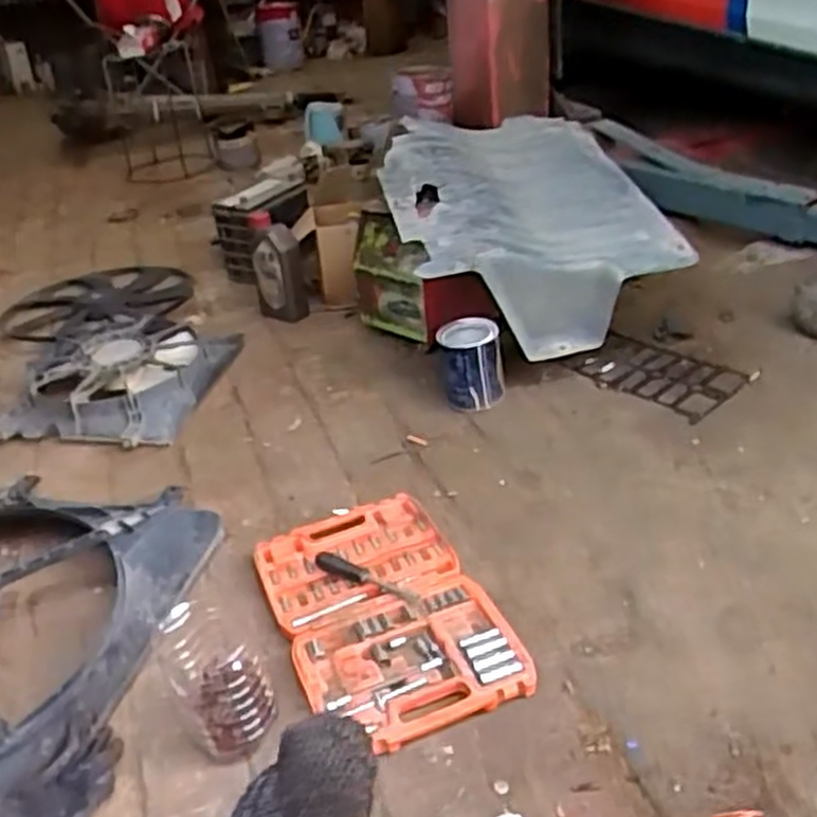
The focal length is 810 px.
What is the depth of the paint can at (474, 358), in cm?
143.2
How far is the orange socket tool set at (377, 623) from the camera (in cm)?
104.0
